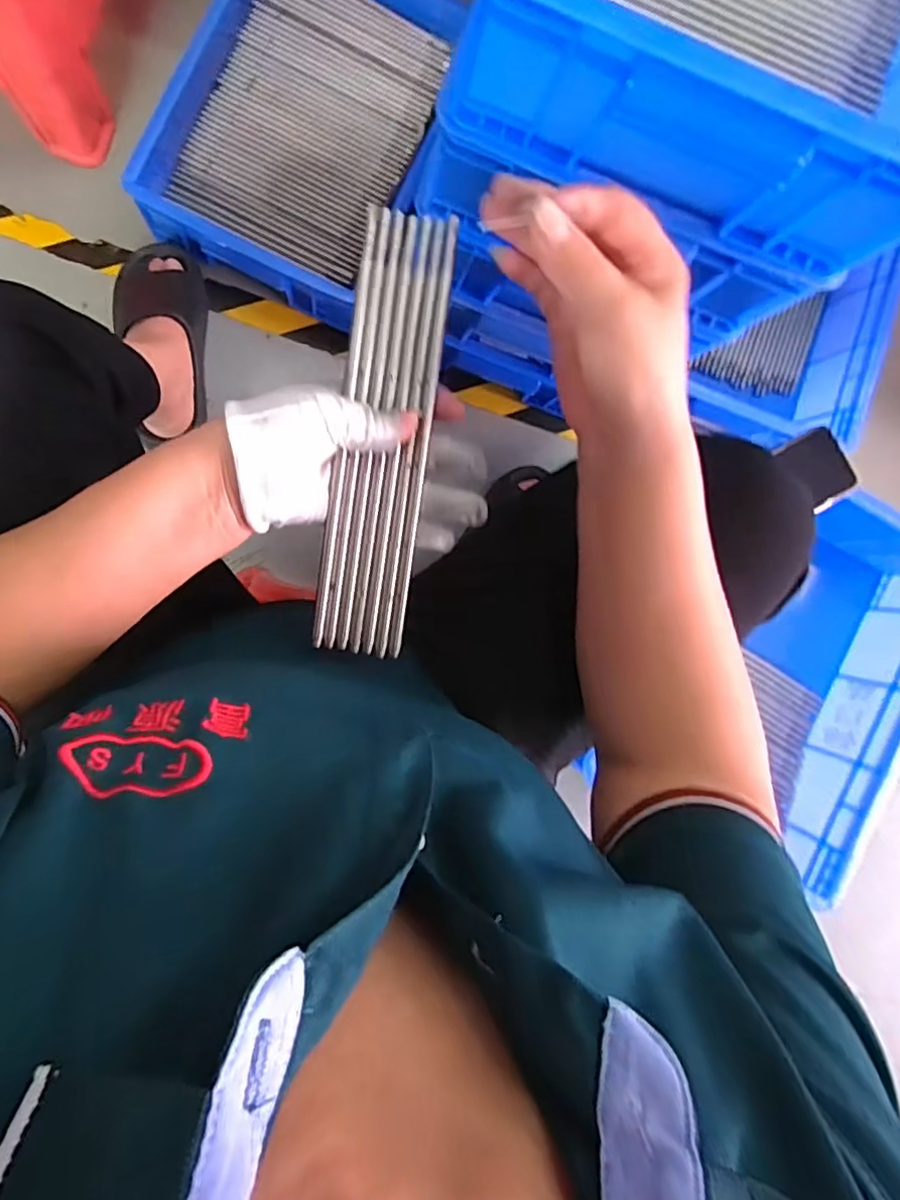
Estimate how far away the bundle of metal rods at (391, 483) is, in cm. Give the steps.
Edge pixels: (414, 215), (356, 654)
Actual size ≈ 25.8 cm
Apparent size = √((414 − 356)² + (654 − 215)²) = 443 px
Focal length ≈ 590 px
Distance = focal length × actual size / apparent size = 590 × 25.8 / 443 = 34.4 cm
